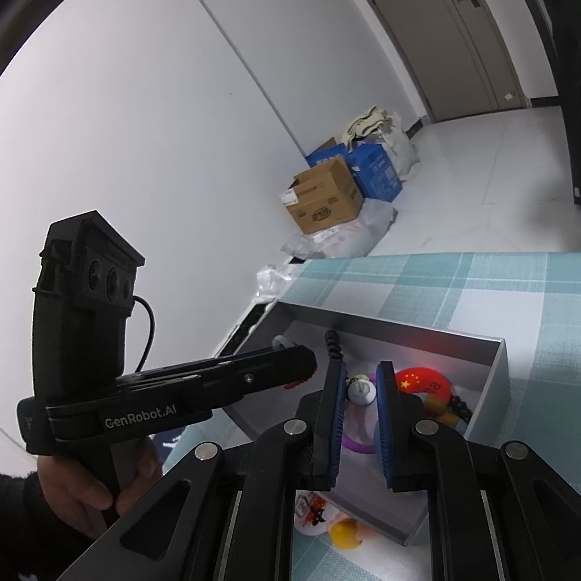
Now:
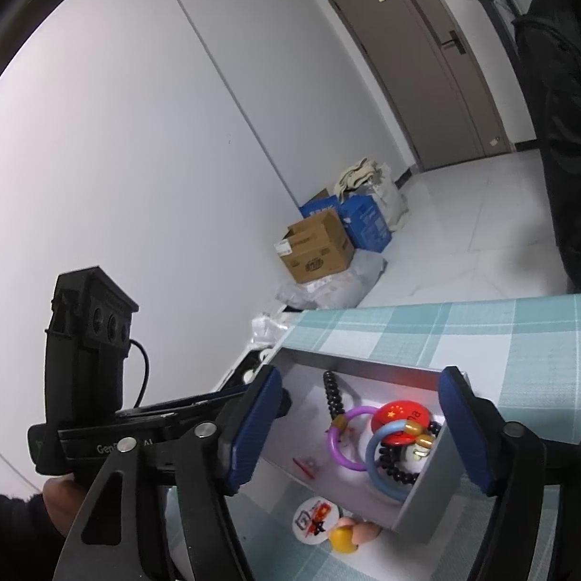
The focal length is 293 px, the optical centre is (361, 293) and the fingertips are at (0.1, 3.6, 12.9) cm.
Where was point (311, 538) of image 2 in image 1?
[309, 529]
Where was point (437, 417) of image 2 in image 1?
[458, 391]
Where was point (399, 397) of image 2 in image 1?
[415, 363]
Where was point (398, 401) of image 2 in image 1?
[413, 368]
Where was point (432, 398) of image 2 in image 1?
[453, 367]
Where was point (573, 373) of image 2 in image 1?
out of view
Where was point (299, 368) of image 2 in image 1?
[298, 326]
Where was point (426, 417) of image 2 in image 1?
[447, 390]
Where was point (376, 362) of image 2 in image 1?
[387, 320]
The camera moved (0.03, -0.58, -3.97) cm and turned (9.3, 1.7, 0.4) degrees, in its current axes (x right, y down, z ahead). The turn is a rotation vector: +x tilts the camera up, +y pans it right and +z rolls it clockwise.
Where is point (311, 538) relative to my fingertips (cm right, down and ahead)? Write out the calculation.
Same point in image 1: (309, 529)
Lens distortion: too large to triangulate
Depth ≈ 15.1 cm
Right of the camera ≈ -3.5 cm
Down from the camera ≈ 17.4 cm
From the fingertips = (right, down, depth) − fingertips = (-3.5, 17.4, 15.1) − (0.1, 3.6, 12.9) = (-3.6, 13.8, 2.2) cm
Is that point where the fingertips would close? no
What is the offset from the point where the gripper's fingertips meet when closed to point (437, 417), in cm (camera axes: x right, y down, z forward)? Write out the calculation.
Same point in image 1: (458, 391)
Lens distortion: too large to triangulate
Depth ≈ 19.8 cm
Right of the camera ≈ 5.6 cm
Down from the camera ≈ 9.2 cm
From the fingertips = (right, down, depth) − fingertips = (5.6, 9.2, 19.8) − (0.1, 3.6, 12.9) = (5.5, 5.6, 6.9) cm
Is that point where the fingertips would close? no
